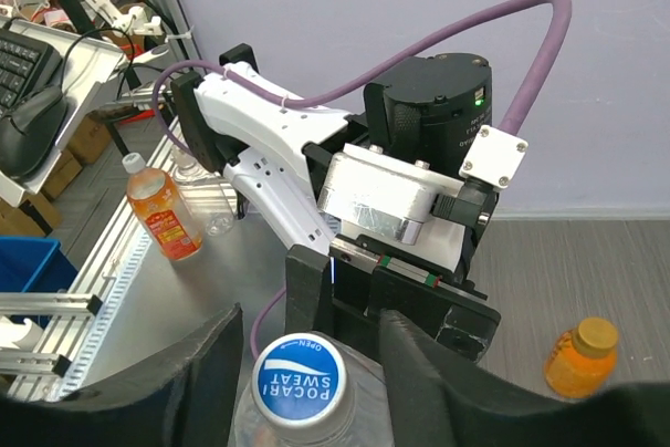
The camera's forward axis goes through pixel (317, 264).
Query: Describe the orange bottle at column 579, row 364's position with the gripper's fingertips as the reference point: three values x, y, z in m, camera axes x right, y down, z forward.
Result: (0.294, 0.092, 0.327)
